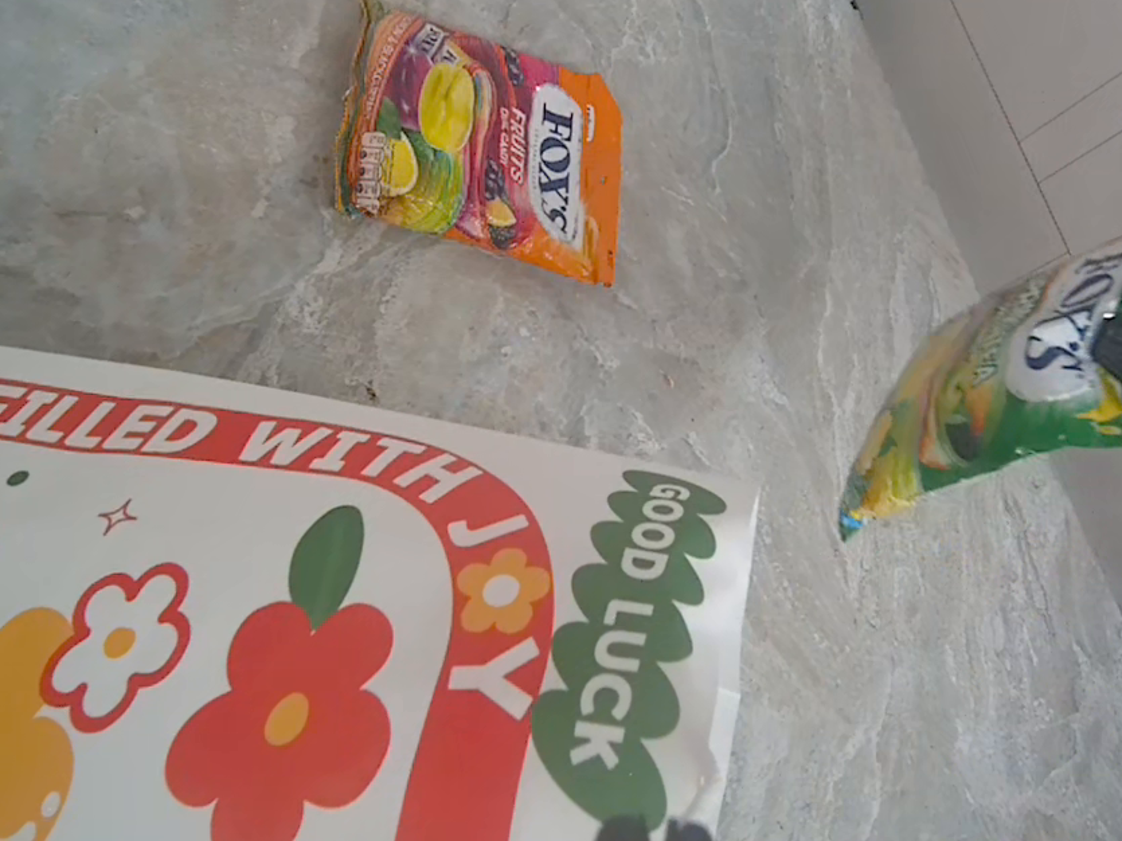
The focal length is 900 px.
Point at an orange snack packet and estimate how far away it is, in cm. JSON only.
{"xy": [481, 139], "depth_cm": 48.3}
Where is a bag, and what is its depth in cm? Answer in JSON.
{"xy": [1000, 390], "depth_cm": 37.3}
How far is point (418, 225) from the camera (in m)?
0.462
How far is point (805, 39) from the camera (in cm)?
73.4
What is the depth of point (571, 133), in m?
0.535
